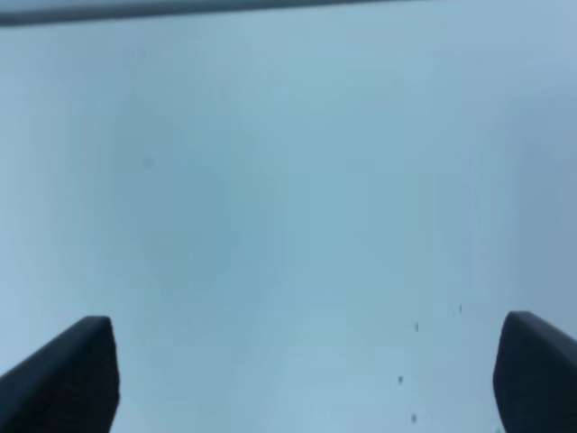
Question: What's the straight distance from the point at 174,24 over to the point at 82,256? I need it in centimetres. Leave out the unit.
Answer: 17.3

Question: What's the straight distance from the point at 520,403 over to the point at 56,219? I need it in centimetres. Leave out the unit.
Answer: 35.0

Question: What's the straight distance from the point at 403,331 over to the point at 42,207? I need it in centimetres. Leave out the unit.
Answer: 26.2

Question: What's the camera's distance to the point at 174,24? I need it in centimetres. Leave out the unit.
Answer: 38.3

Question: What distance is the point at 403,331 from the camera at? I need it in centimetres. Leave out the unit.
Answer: 35.4

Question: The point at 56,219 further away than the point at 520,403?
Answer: yes

